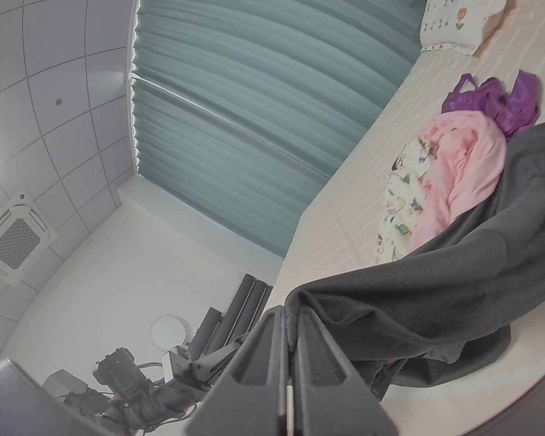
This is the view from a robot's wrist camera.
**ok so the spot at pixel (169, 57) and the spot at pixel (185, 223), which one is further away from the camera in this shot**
The spot at pixel (185, 223)

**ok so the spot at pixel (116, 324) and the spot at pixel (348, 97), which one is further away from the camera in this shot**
The spot at pixel (116, 324)

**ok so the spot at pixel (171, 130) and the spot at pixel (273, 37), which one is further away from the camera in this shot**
The spot at pixel (171, 130)

